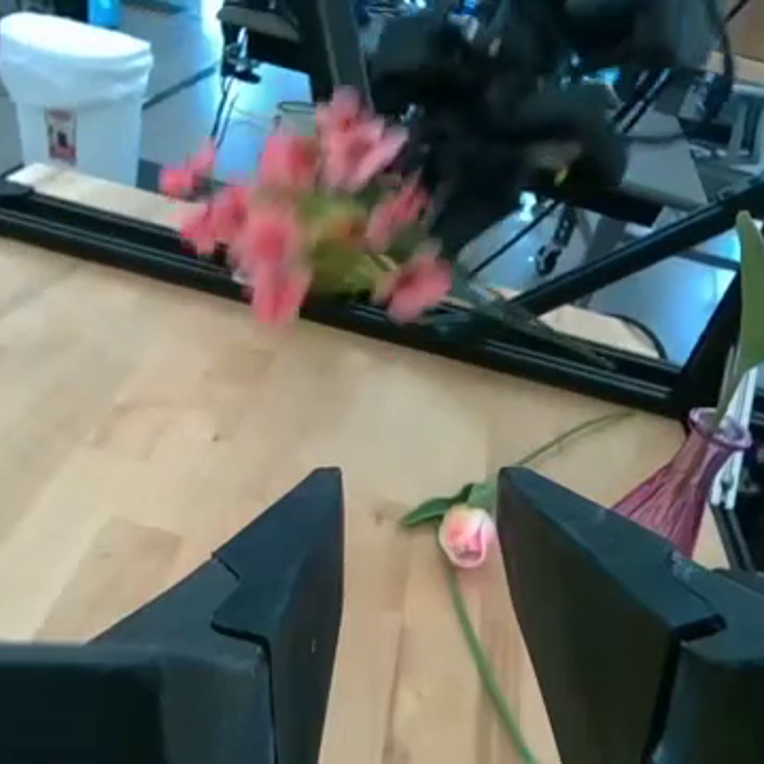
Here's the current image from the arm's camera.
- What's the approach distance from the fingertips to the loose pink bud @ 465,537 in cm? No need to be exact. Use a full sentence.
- The forward offset of the loose pink bud @ 465,537 from the gripper's fingertips along the gripper's pointing direction is 30 cm.
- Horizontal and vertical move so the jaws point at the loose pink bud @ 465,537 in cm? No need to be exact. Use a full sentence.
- The alignment correction needed for the loose pink bud @ 465,537 in the gripper's frame is 6 cm to the right and 20 cm down.
